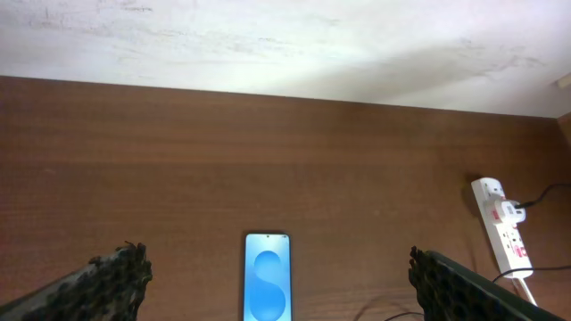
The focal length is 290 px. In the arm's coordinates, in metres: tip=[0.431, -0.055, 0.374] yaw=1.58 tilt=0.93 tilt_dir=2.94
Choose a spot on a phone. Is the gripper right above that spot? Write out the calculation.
Phone: pixel (266, 259)
Going straight down, the gripper lands at: (215, 290)
Gap right in the picture: about 0.073 m
Gap up in the picture: about 0.046 m
Picture right, in the arm's axes = (cos(yaw), sin(yaw)) = (cos(1.58), sin(1.58)) = (-0.009, 1.000)
Picture up, in the arm's axes = (-sin(yaw), cos(yaw)) = (-1.000, -0.009)
Move = gap right * picture right + gap up * picture up = 0.073 * (-0.009, 1.000) + 0.046 * (-1.000, -0.009) = (-0.047, 0.073) m
New position = tip + move = (0.431, -0.055) + (-0.047, 0.073) = (0.384, 0.018) m
Distance to move = sqrt((-0.047)^2 + 0.073^2) = 0.087 m
Lined up (within 0.02 m)? 0.087 >= 0.02, so no
